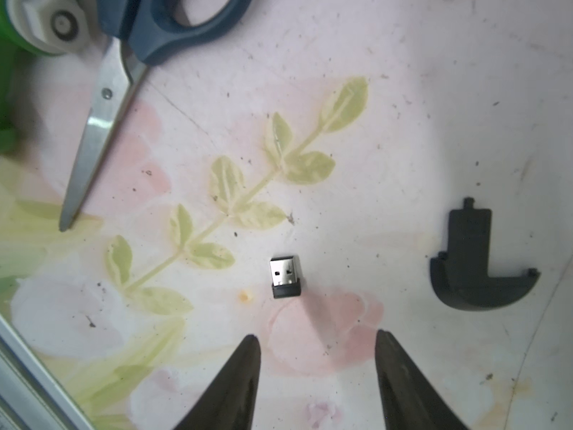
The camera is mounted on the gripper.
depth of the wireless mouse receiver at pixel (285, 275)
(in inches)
4.9
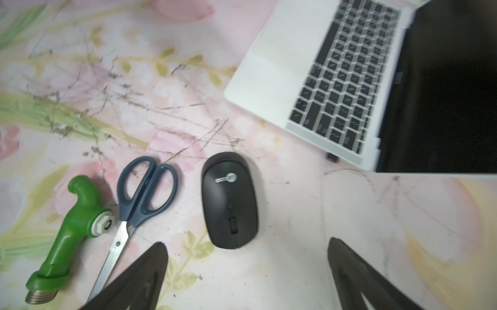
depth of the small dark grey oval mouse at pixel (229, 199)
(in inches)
7.2
